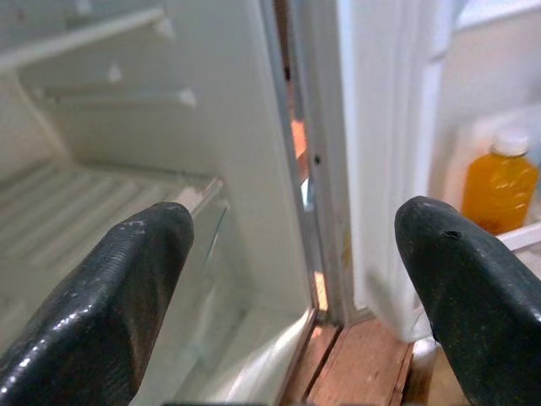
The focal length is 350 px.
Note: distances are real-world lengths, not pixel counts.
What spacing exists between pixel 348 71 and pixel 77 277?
9.87 inches

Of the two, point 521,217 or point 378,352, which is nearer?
point 521,217

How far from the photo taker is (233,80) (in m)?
0.303

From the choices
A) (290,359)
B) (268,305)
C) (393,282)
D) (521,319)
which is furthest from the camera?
(268,305)

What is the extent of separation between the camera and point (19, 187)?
1.258 feet

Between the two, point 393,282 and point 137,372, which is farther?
point 393,282

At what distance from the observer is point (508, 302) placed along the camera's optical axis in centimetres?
5.7

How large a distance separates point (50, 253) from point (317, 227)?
0.861 feet

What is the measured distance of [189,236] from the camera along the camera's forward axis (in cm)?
10.0

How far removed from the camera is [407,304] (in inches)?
13.64

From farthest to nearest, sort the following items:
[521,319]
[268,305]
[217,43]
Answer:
[268,305] → [217,43] → [521,319]

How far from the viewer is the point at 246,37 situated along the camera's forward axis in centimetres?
27.4

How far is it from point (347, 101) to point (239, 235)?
0.228 meters

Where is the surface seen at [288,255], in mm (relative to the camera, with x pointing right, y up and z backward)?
(20, -63, -429)

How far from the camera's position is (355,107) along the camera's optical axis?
0.277 m

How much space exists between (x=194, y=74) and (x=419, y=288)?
28.9 centimetres

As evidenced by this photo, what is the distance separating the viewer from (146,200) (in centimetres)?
33.3

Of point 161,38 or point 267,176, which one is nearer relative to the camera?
point 161,38

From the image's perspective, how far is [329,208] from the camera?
360mm

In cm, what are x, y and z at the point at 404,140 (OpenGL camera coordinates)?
(9.5, 4.7, -24.4)

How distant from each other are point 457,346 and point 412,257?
2.3 centimetres

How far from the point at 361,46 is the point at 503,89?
180 millimetres

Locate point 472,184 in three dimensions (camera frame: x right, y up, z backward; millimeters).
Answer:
(224, 23, -375)
